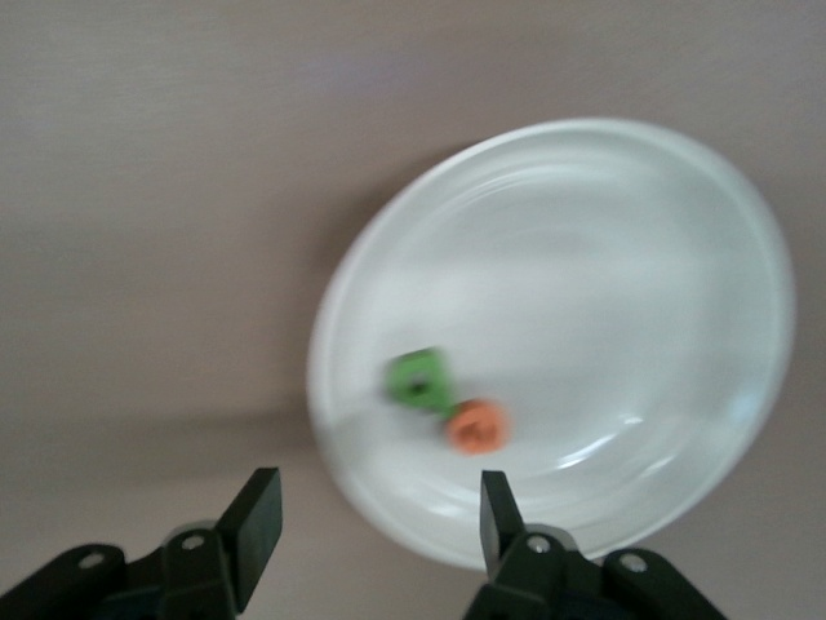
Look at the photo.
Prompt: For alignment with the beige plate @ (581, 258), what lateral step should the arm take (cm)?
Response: 8.1 centimetres to the right, approximately.

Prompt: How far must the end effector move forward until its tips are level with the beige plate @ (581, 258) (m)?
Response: Estimated 0.055 metres.

